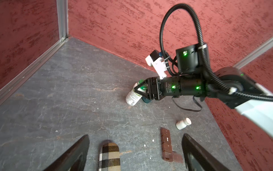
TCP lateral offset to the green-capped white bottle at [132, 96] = 8 mm left
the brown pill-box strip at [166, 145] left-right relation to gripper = Right
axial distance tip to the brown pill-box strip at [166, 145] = 189 mm
